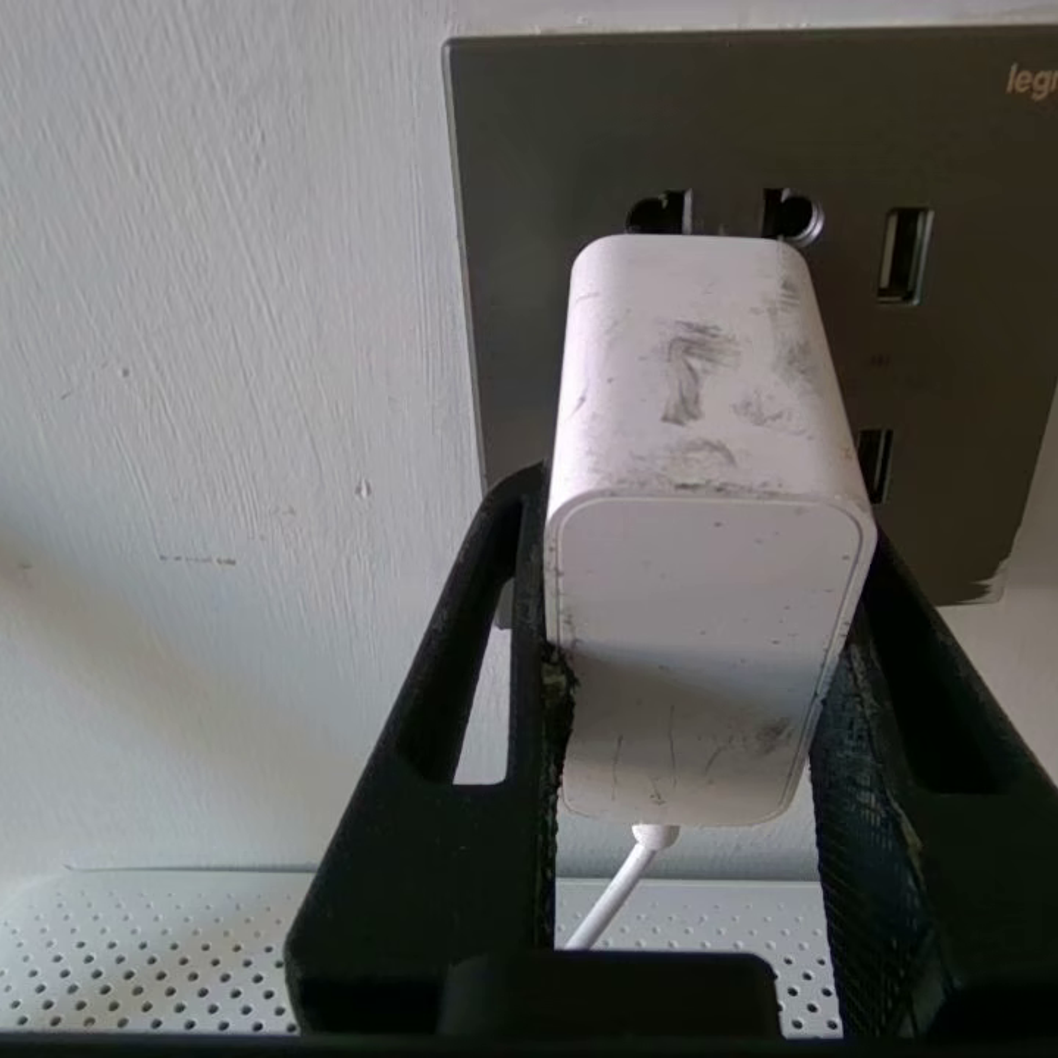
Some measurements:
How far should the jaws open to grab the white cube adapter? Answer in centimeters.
3.0 cm
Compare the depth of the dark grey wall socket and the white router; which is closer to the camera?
the dark grey wall socket
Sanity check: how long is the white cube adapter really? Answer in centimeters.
7.0 cm
